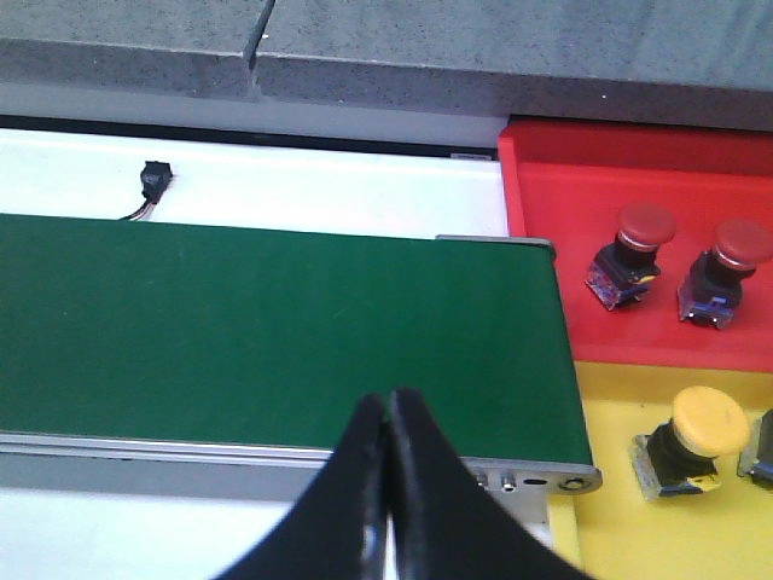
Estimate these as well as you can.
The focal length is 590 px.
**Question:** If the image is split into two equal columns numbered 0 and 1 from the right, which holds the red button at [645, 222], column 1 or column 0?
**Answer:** Column 0

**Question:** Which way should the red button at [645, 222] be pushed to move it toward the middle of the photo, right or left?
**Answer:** Left

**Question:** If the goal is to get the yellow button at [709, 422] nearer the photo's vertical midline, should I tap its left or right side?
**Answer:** Right

